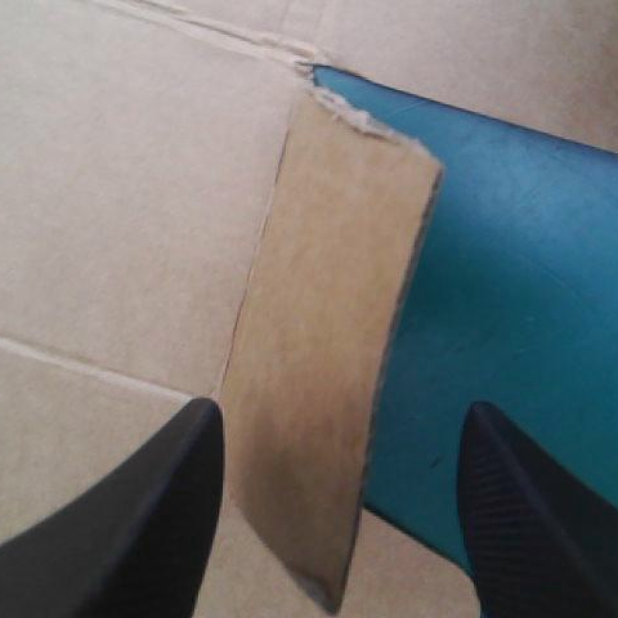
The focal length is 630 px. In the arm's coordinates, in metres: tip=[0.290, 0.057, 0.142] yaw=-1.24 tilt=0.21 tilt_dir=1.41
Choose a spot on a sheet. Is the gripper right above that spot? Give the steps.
Sheet: pixel (77, 192)
Going straight down, the gripper lands at: (340, 446)
Offset right in the picture ≈ -0.086 m
Offset up in the picture ≈ 0.038 m
Picture right, in the arm's axes = (cos(yaw), sin(yaw)) = (cos(-1.24), sin(-1.24)) = (0.325, -0.946)
Picture up, in the arm's axes = (-sin(yaw), cos(yaw)) = (0.946, 0.325)
Move = offset right × picture right + offset up × picture up = -0.086 × (0.325, -0.946) + 0.038 × (0.946, 0.325) = (0.008, 0.094) m
Target = tip + move = (0.290, 0.057) + (0.008, 0.094) = (0.298, 0.151) m
Length of the move = √(0.008² + 0.094²) = 0.094 m
Lined up (within 0.02 m)? 0.094 ≥ 0.02, so no
